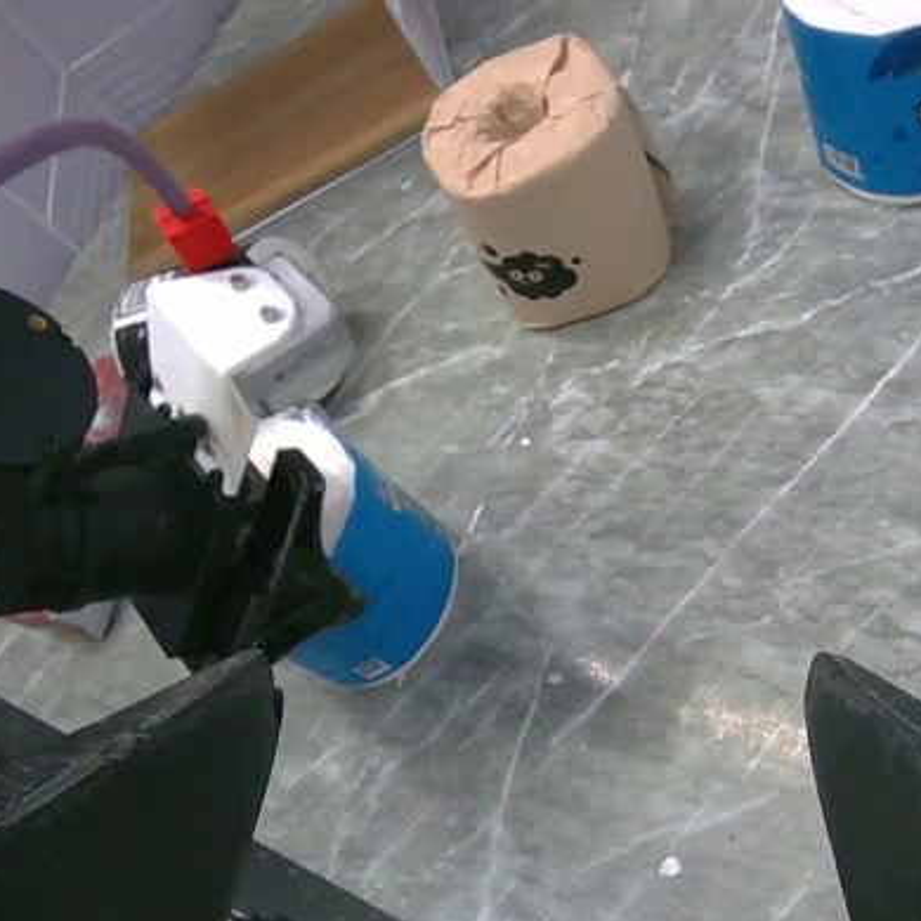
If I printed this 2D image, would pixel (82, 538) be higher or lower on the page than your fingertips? Higher
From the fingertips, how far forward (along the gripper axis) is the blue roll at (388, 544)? ~20.7 cm
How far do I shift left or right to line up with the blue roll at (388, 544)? Left 8.3 cm
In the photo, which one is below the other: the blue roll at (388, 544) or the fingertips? The fingertips
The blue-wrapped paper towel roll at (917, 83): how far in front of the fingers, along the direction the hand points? ~35.9 cm
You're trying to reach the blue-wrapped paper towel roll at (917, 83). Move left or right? Right
